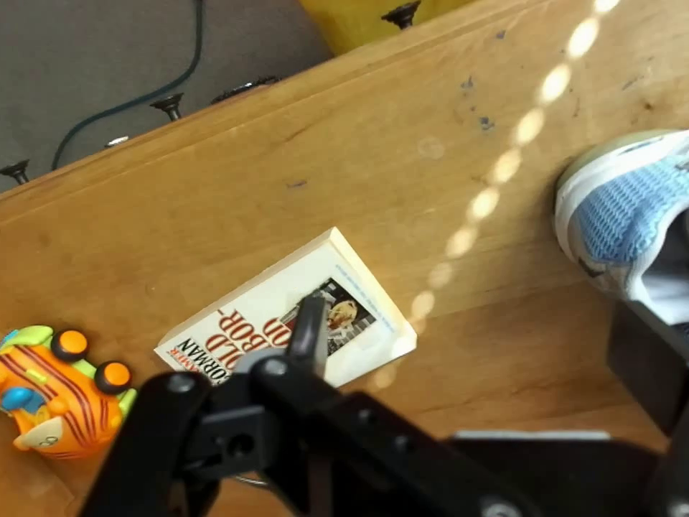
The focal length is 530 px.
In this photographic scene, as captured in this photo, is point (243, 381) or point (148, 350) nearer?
point (243, 381)

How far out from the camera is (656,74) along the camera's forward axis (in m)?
0.293

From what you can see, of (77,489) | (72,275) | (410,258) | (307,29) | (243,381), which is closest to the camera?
(243,381)

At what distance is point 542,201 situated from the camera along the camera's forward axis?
0.336 m

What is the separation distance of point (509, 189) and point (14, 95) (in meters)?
1.275

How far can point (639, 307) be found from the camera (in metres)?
0.144

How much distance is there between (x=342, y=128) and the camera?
338mm

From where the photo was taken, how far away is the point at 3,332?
0.475m

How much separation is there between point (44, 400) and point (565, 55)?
45.0 cm

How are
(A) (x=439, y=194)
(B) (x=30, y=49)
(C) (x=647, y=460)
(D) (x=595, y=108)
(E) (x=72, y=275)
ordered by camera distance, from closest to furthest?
(C) (x=647, y=460)
(D) (x=595, y=108)
(A) (x=439, y=194)
(E) (x=72, y=275)
(B) (x=30, y=49)

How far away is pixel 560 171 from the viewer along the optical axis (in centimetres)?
32.5

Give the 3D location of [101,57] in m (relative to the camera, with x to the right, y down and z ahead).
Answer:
(-0.513, -0.425, 1.141)

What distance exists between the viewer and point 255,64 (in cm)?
107.0

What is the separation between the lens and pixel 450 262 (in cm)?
36.6

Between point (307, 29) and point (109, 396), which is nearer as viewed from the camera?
point (109, 396)

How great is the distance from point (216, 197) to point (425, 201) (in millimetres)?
147

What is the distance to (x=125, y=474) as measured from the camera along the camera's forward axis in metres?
0.085

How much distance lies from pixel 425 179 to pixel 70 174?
263mm

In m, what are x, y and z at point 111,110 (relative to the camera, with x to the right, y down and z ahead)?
(-0.513, -0.326, 1.189)

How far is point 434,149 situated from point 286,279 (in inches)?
5.31

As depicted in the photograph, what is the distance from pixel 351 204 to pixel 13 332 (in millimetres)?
308

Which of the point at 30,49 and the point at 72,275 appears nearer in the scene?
the point at 72,275

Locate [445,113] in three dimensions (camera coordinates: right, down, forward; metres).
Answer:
(0.062, -0.089, 0.322)
